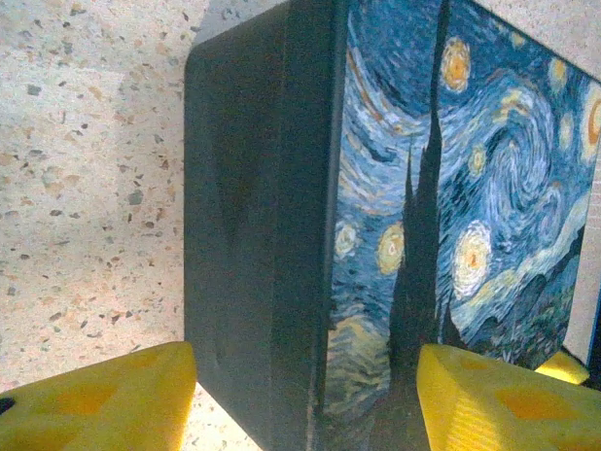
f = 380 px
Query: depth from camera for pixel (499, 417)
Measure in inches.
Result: 2.3 in
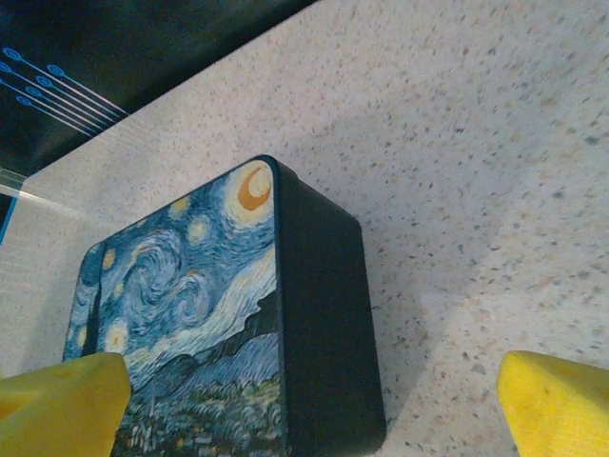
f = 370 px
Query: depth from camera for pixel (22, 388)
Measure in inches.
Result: 2.8 in
